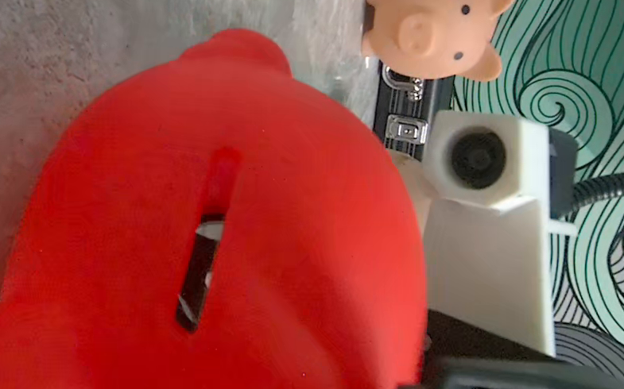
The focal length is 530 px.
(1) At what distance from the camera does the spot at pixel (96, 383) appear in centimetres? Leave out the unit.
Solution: 9.1
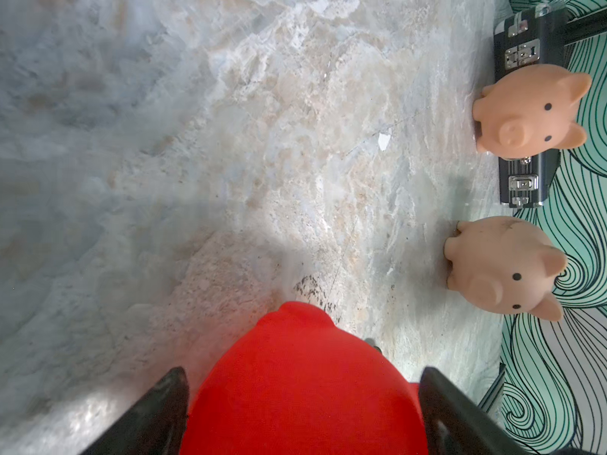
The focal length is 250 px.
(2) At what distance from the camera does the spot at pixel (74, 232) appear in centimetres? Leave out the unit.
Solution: 9.4
